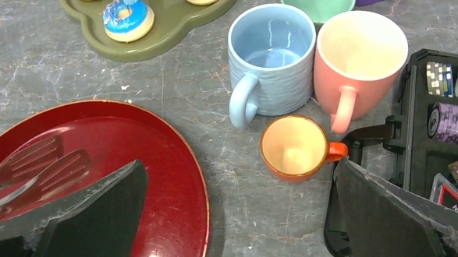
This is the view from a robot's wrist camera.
In the camera image, the blue-iced sprinkle donut is present on which side of the orange cup: right or left?
left
If the photo were flipped upside down, which of the blue-iced sprinkle donut or the orange cup would end up nearer the bottom edge?
the blue-iced sprinkle donut
If the wrist camera were aimed at the blue-iced sprinkle donut, which way should it pan to aim at the orange cup, left or right?
right
To put the plate at <111, 128> at the image centre by turning the camera, should the camera turn right or left?
left
